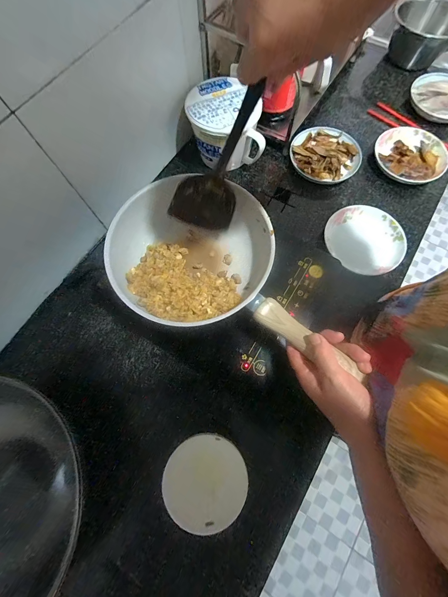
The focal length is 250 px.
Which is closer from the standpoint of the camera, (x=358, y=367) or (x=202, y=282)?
(x=358, y=367)

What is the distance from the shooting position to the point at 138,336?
18.86 inches

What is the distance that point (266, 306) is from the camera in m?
0.345

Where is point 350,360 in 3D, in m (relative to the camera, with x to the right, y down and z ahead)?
(0.148, 0.073, 0.295)

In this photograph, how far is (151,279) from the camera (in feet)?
1.322

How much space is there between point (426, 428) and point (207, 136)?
0.552m

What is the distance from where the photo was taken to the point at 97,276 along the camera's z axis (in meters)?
0.509

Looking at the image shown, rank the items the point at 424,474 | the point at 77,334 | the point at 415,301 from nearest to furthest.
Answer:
the point at 424,474 → the point at 415,301 → the point at 77,334

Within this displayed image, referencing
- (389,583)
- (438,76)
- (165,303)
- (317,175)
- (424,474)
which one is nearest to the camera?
(424,474)

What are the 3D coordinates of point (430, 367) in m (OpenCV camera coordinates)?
(0.182, 0.060, 0.221)

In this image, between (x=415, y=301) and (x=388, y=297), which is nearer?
(x=415, y=301)

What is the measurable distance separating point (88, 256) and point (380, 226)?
607 millimetres

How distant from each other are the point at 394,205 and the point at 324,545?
131.7cm

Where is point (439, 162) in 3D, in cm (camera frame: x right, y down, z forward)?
(47.6, -30.1, 55.8)

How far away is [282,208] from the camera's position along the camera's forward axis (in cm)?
55.6

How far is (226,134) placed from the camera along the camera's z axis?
475 millimetres

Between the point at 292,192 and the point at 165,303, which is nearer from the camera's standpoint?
the point at 165,303

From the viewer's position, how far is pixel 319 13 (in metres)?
0.136

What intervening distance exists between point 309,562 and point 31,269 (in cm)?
141.9

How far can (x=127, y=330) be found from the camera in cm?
48.2

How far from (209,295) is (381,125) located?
0.641 m

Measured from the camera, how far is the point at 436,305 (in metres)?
0.251

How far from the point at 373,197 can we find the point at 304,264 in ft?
0.906
